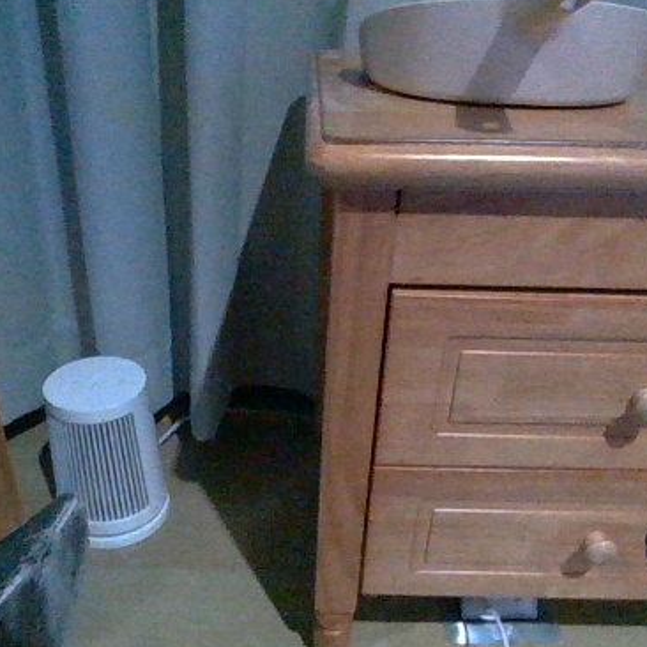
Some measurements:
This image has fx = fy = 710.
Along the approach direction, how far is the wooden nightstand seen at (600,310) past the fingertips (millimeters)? 331
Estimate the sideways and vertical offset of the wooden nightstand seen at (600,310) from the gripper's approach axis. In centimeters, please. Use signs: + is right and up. 18.0, -11.7
